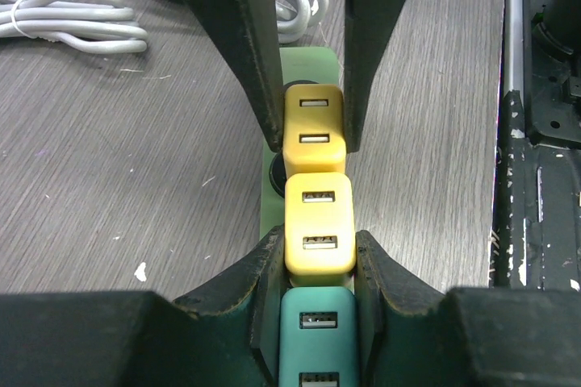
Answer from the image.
If the screen darkens row by row starting at the top, which of the yellow plug at pixel (314, 145) or the teal boxy USB plug at pixel (319, 343) goes dark first?
Answer: The yellow plug.
If the photo were a map with north at the top, would the yellow plug at pixel (314, 145) be north of the teal boxy USB plug at pixel (319, 343)?
Answer: Yes.
